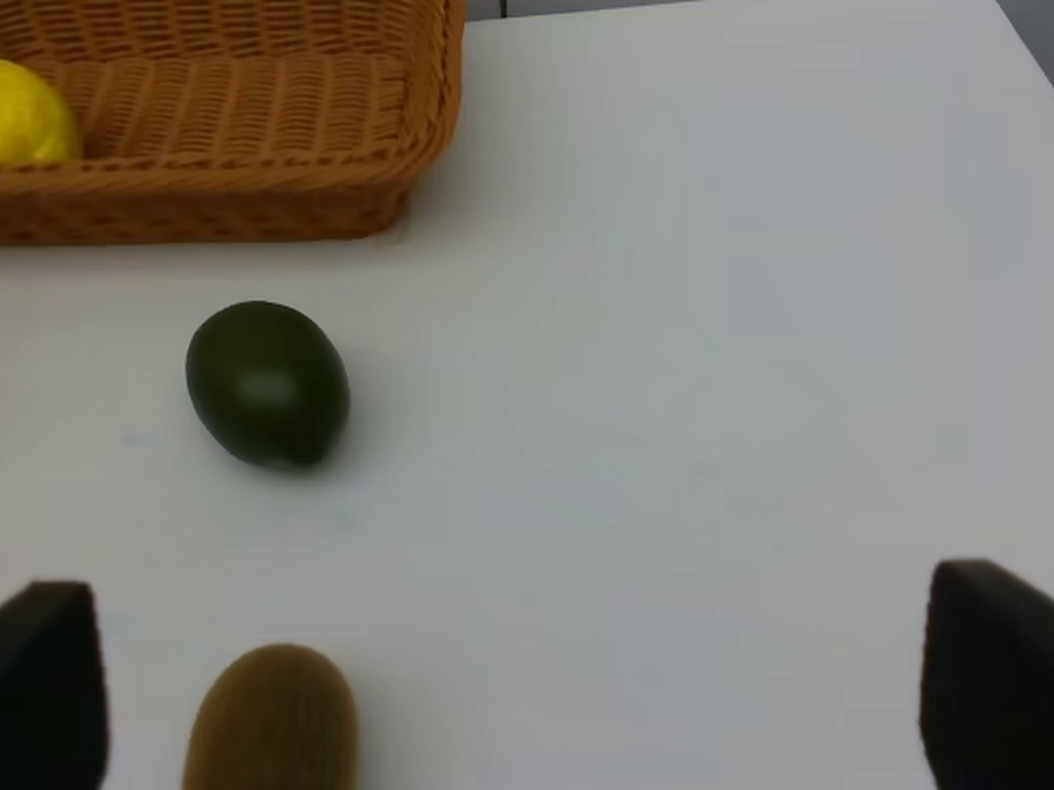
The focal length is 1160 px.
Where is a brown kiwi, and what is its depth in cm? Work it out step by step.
Location: (268, 721)
Opposite edges: (197, 716), (357, 716)
Size in pixels = 357 - 197 = 160 px
Actual size ≈ 4.9 cm
Distance = focal length · actual size / size in pixels = 1160 · 4.9 / 160 = 35.5 cm
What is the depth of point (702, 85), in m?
0.632
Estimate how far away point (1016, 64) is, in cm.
63.0
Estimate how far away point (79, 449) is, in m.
0.479
